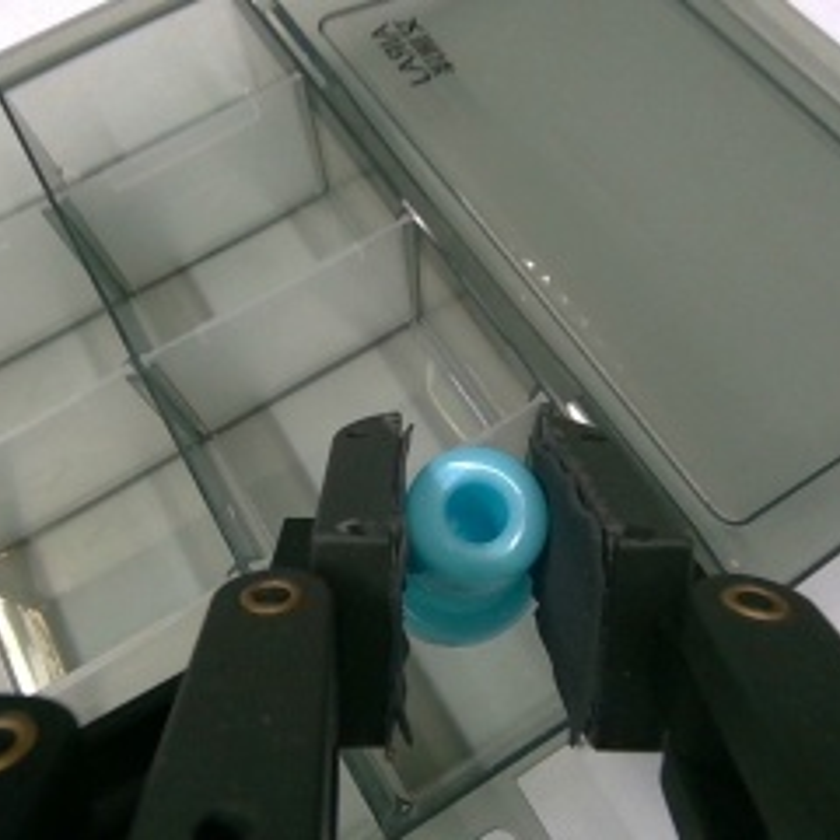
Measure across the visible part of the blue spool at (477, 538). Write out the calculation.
Actual size ≈ 2.6 cm
Edge pixels: (477, 449), (477, 642)
Size in pixels = 642 − 449 = 193 px
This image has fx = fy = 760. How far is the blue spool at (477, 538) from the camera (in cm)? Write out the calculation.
Distance = focal length × actual size / size in pixels = 760 × 2.6 / 193 = 10.2 cm
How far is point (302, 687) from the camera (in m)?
0.058
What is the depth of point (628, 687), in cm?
7.5
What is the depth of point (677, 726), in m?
0.071
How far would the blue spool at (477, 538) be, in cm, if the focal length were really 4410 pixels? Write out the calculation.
Distance = focal length × actual size / size in pixels = 4410 × 2.6 / 193 = 59.4 cm
